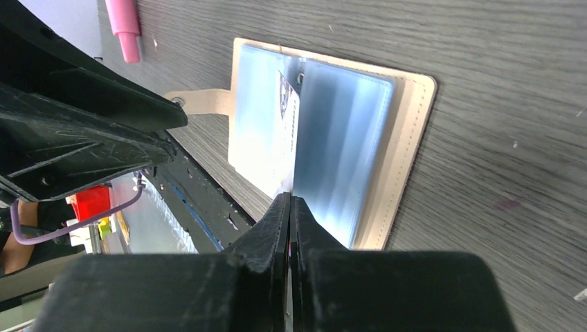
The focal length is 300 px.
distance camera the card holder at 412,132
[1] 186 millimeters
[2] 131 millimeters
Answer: [2]
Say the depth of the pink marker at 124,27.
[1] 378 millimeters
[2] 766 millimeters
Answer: [1]
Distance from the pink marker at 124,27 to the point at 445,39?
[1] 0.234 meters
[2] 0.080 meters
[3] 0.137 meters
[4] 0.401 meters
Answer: [4]
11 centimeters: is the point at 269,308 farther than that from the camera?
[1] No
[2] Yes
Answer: [1]
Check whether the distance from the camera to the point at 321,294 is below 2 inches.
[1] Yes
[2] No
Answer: [1]
